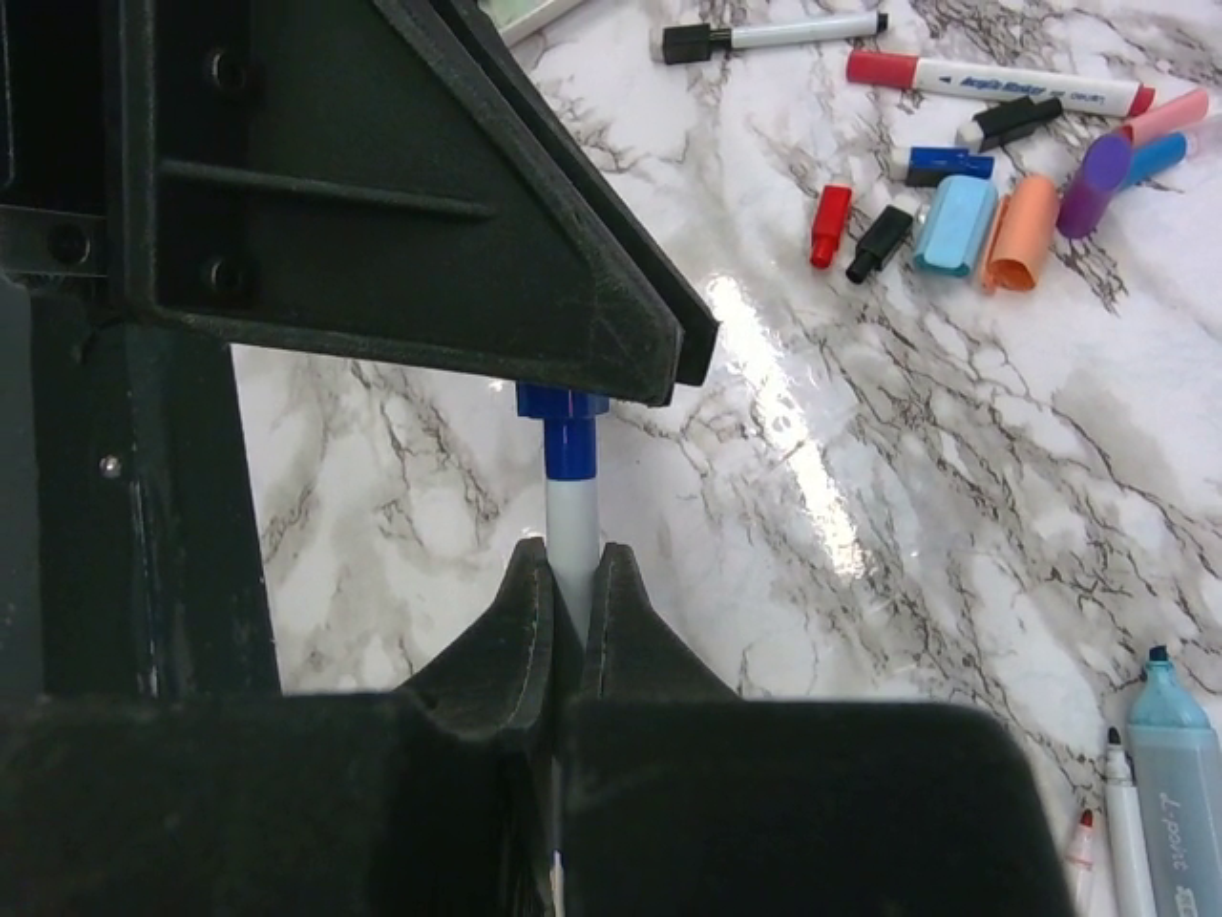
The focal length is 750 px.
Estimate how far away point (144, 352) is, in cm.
40.2
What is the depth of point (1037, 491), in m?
0.274
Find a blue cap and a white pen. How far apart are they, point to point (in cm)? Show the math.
Blue cap: pixel (957, 224), depth ~ 29.2 cm
White pen: pixel (1131, 868), depth ~ 23.0 cm
Difference in the image plane ~ 22.1 cm
Depth difference = 29.2 - 23.0 = 6.2 cm
Total distance = sqrt(difference in the image plane**2 + depth difference**2) = sqrt(22.1**2 + 6.2**2) = 23.0 cm
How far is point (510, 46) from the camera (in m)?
0.399
